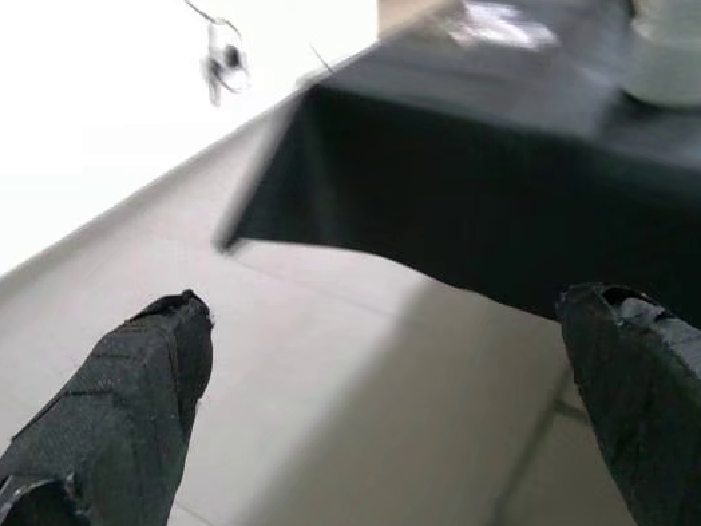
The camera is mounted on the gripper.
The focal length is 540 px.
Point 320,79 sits 14in from the camera.
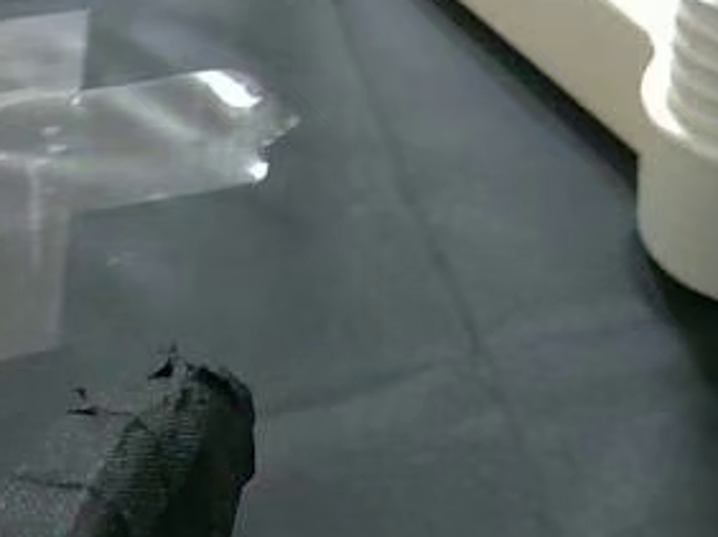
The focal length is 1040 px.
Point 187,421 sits 3in from the camera.
